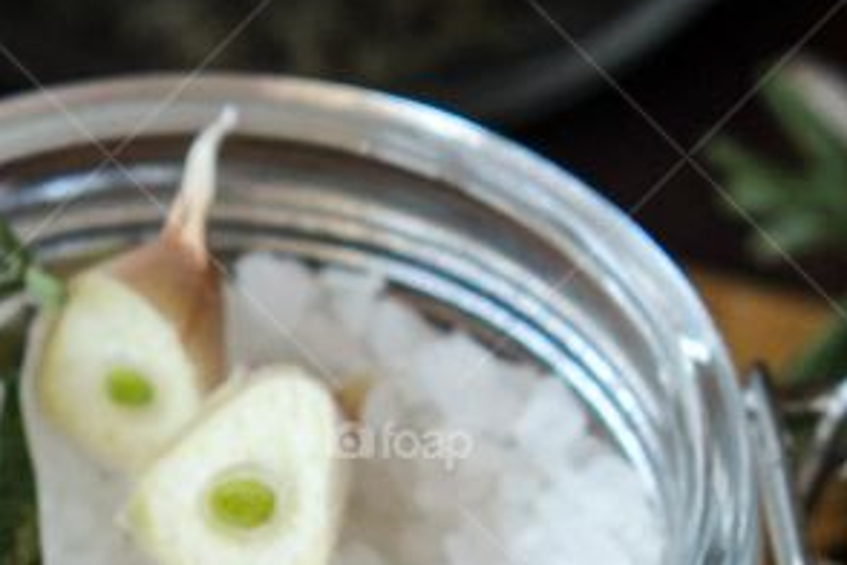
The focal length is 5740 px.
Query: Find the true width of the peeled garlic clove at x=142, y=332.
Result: 1.4 cm
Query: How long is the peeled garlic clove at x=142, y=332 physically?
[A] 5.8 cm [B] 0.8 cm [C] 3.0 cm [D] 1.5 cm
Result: C
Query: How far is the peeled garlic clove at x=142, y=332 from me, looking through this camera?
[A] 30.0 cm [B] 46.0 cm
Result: B
